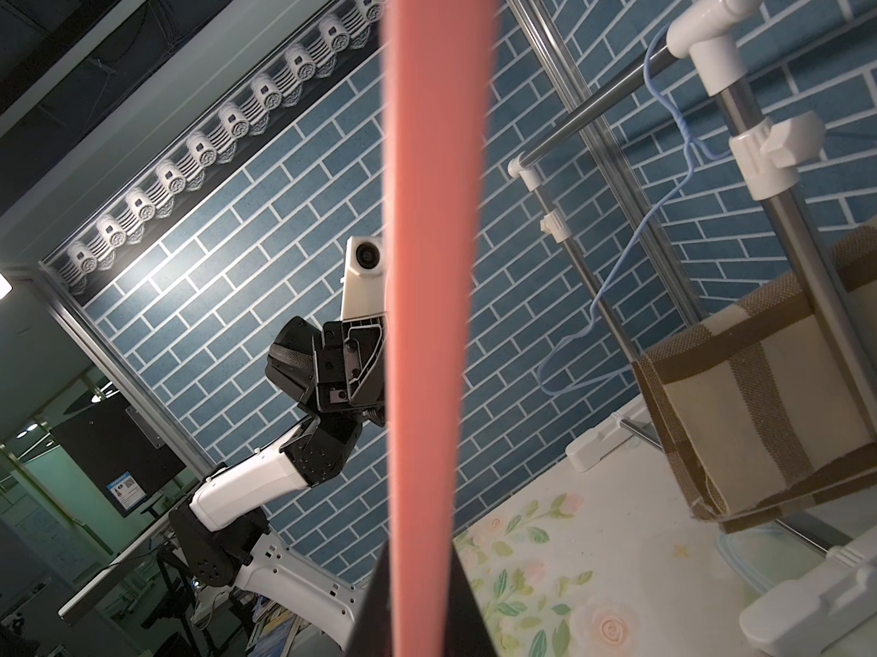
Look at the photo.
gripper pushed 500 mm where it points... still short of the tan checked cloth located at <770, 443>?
nope
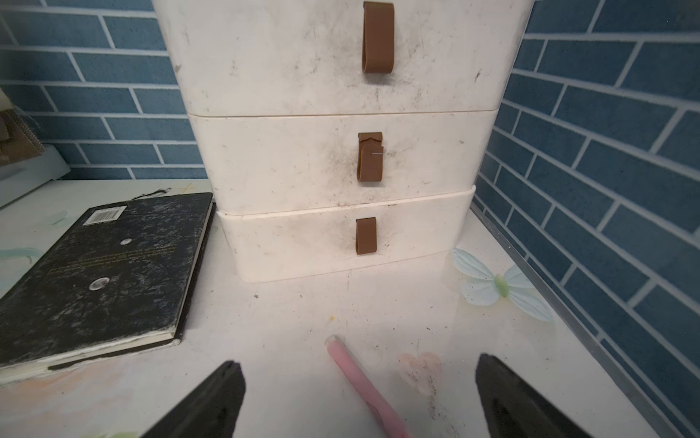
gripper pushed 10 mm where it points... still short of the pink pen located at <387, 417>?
yep
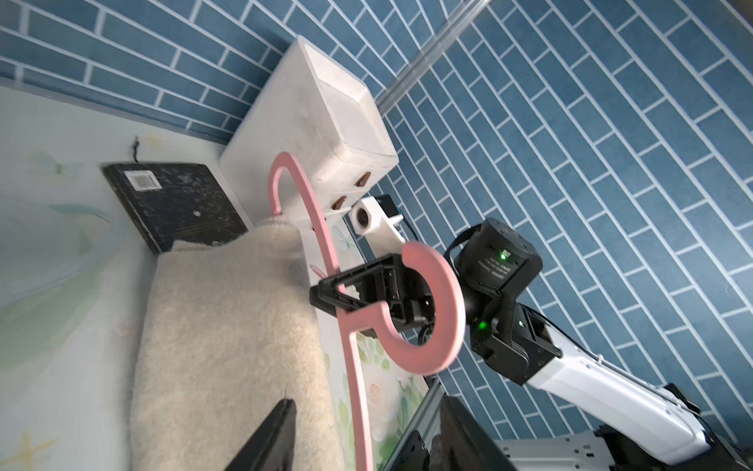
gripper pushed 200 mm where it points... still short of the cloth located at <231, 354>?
nope
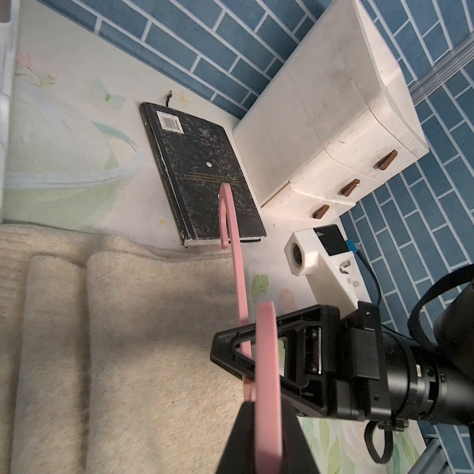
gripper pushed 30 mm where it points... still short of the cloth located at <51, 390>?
yep
